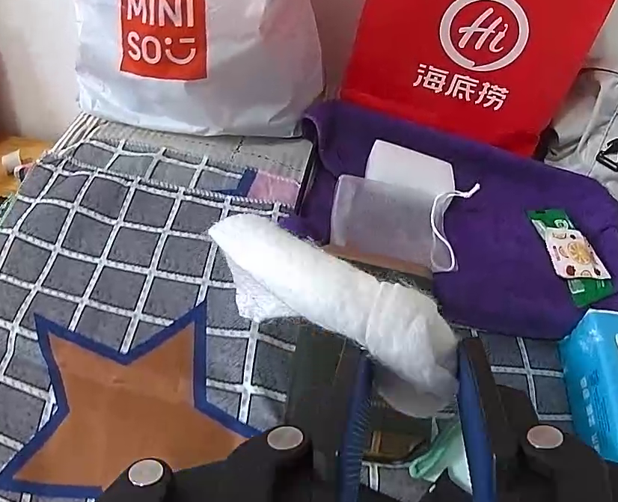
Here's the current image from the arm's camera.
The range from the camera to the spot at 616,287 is 15.1 inches.
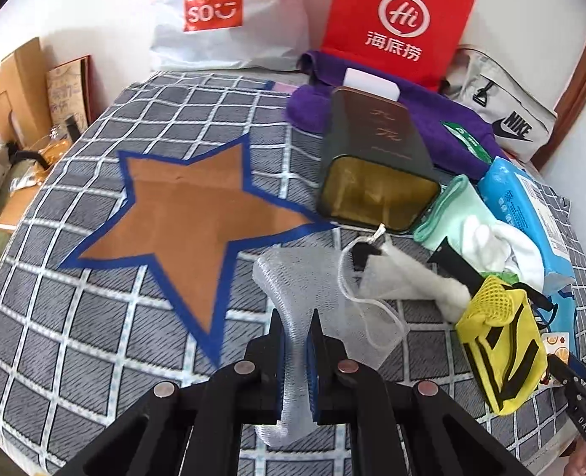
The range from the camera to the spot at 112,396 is 3.9 inches.
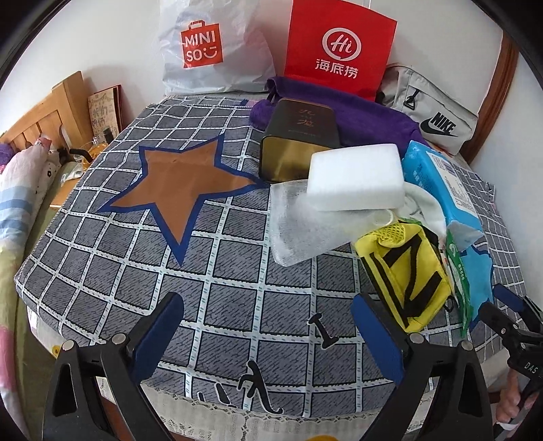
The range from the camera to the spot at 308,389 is 4.7 inches.
